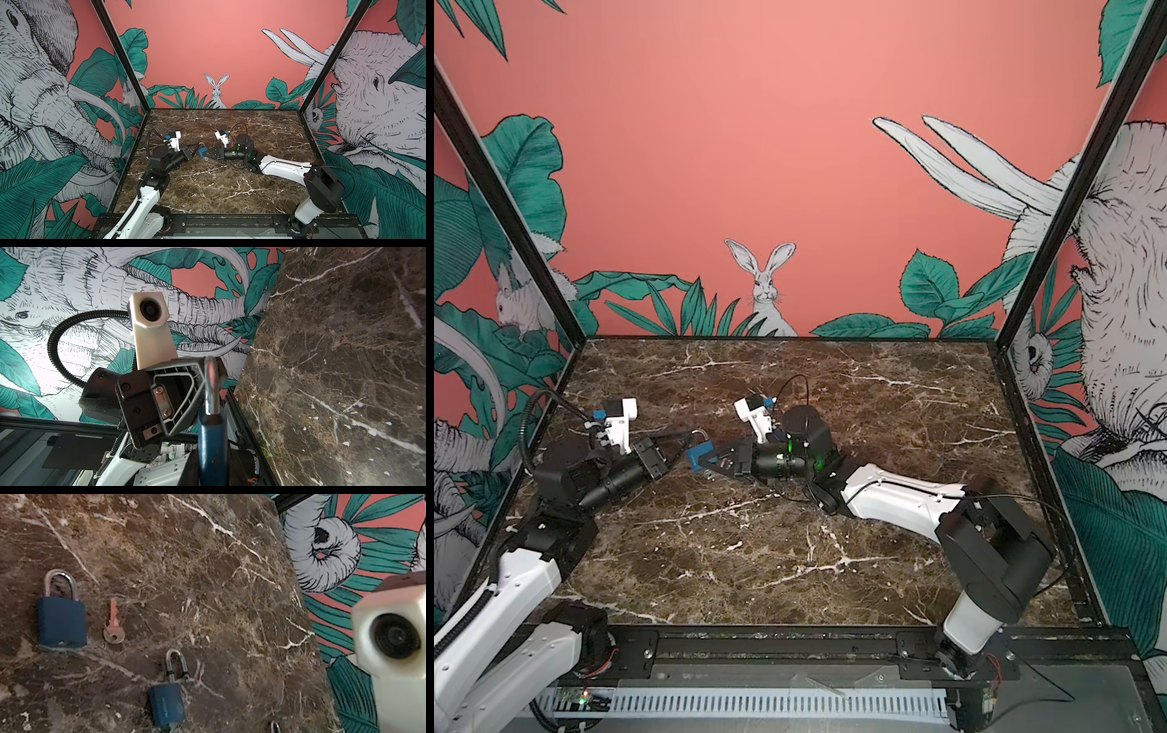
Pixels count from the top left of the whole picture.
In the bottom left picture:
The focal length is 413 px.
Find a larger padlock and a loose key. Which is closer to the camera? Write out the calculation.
Larger padlock: pixel (61, 617), depth ≈ 33.2 cm
Loose key: pixel (111, 625), depth ≈ 38.9 cm
Comparison: 33.2 < 38.9
Closer: larger padlock
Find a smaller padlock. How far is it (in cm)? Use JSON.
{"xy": [167, 706], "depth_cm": 39.2}
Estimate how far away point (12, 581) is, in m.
0.322
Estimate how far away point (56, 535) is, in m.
0.375
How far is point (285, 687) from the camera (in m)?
0.637
